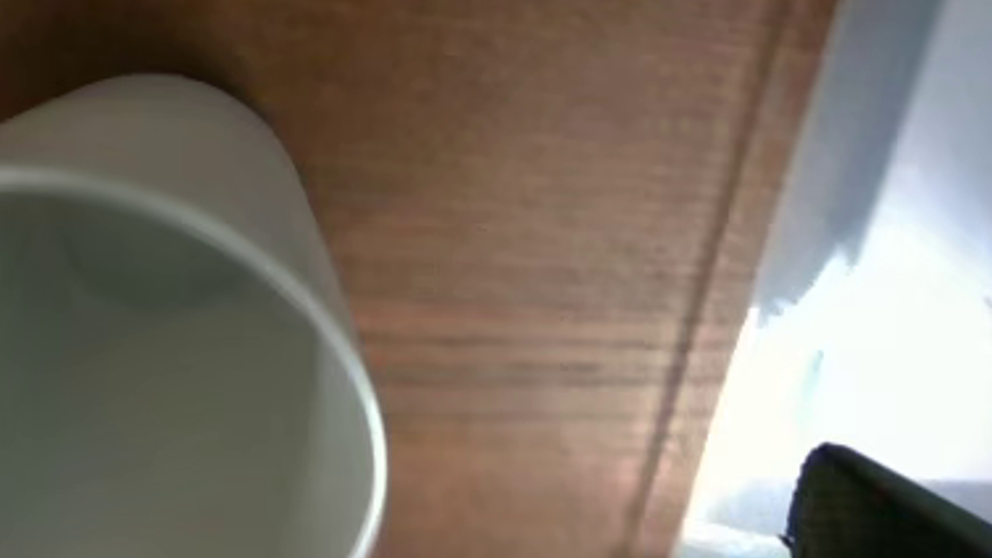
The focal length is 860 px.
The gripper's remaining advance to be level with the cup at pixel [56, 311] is 73 mm.
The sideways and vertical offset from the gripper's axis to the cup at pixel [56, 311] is 67 mm to the left and 24 mm down.
